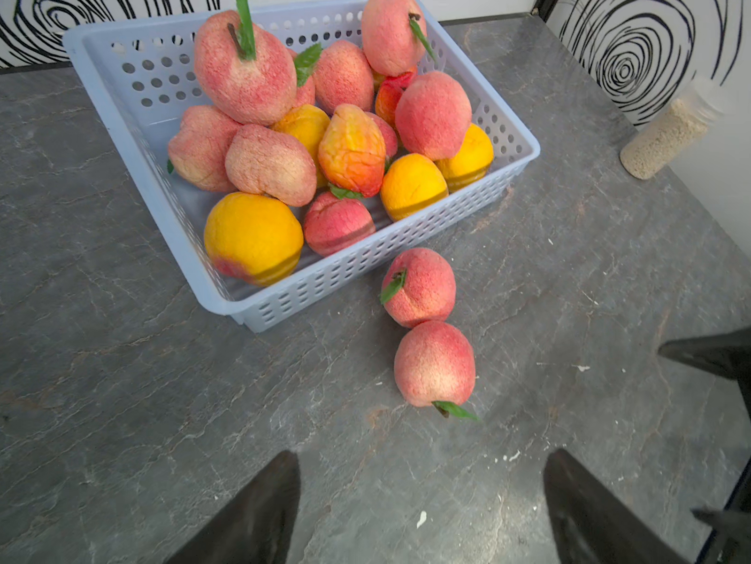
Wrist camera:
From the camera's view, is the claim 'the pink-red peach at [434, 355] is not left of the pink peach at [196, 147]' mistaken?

no

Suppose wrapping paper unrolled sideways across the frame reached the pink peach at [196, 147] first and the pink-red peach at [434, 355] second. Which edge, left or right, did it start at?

left

